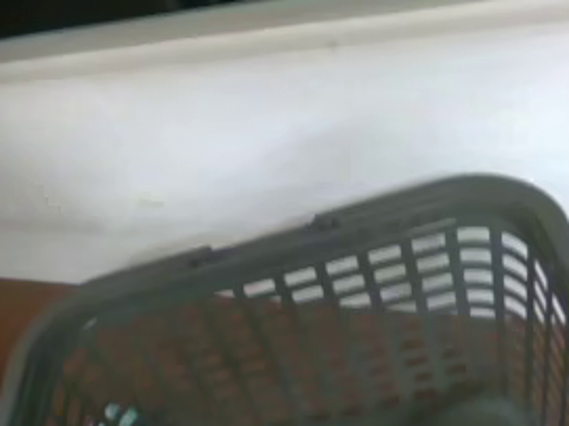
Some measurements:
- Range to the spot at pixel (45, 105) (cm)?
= 76.4
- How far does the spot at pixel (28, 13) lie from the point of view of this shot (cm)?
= 75.5
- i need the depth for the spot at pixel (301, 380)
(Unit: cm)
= 65.3
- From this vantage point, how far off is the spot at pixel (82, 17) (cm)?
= 73.4
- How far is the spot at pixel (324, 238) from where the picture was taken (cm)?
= 55.6
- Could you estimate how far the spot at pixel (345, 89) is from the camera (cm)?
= 61.7
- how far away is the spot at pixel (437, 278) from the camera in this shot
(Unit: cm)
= 59.0
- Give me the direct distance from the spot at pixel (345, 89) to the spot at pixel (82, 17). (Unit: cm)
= 31.8
